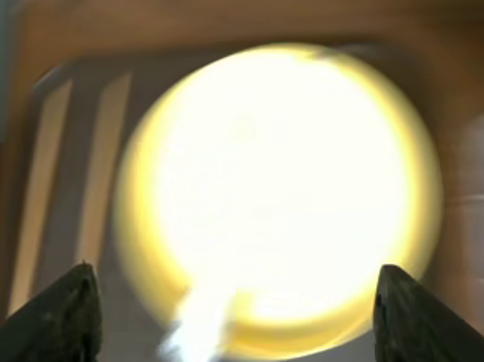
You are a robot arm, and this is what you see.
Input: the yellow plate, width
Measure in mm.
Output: 211 mm
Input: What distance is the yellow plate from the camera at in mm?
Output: 325 mm
